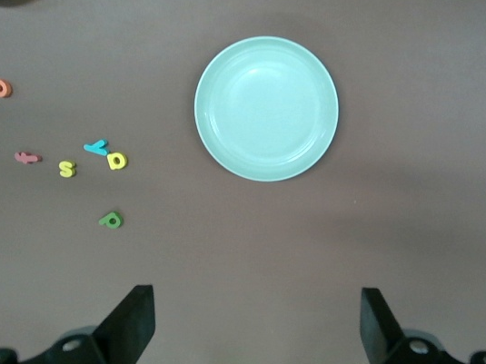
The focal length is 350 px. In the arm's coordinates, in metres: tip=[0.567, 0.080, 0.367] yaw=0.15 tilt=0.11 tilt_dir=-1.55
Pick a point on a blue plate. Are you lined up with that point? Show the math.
Blue plate: at (266, 100)
Where the gripper would land: (277, 152)
Offset right in the image ≈ -0.014 m
Offset up in the image ≈ 0.077 m
Image right, in the arm's axes = (cos(yaw), sin(yaw)) = (cos(0.15), sin(0.15)) = (0.989, 0.149)
Image up, in the arm's axes = (-sin(yaw), cos(yaw)) = (-0.149, 0.989)
Move = offset right * image right + offset up * image up = -0.014 * (0.989, 0.149) + 0.077 * (-0.149, 0.989) = (-0.025, 0.074) m
New position = tip + move = (0.567, 0.080) + (-0.025, 0.074) = (0.542, 0.154) m
Distance to move = sqrt((-0.025)^2 + 0.074^2) = 0.078 m
Lined up (within 0.02 m)? 0.078 >= 0.02, so no
